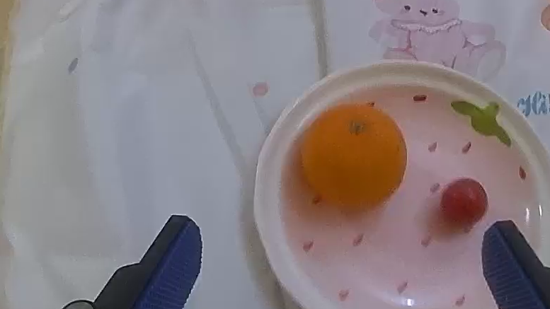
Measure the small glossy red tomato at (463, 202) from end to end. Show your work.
Real size ≈ 3.0 cm
Edges: (463, 178), (463, 225)
Apparent size = 225 − 178 = 47 px
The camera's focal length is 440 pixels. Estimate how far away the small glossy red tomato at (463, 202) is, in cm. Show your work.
Depth = focal length × real size / apparent size = 440 × 3.0 / 47 = 28.1 cm
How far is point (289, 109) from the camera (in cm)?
27.5
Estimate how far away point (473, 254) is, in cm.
26.0
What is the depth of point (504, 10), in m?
0.372
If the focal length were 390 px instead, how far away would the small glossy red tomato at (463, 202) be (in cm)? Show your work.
Depth = focal length × real size / apparent size = 390 × 3.0 / 47 = 24.9 cm
